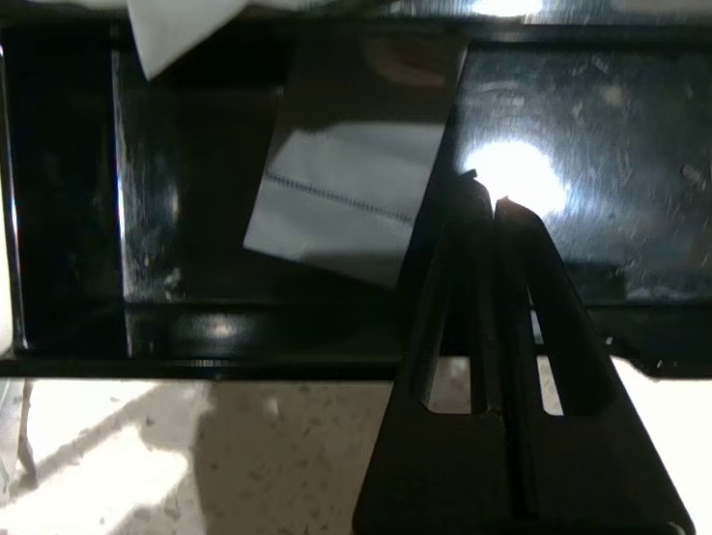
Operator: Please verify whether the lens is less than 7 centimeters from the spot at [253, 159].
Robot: no
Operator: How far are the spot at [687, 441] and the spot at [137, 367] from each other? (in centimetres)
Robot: 15.5 centimeters
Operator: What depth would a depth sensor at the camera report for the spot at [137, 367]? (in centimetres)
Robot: 14.0 centimeters
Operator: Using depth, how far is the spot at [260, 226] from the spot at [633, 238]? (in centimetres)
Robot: 9.6 centimeters
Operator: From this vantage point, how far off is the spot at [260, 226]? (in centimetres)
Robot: 16.2 centimeters
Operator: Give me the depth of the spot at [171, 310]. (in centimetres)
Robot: 16.9 centimeters
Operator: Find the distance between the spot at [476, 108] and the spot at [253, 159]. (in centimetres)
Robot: 5.7 centimeters
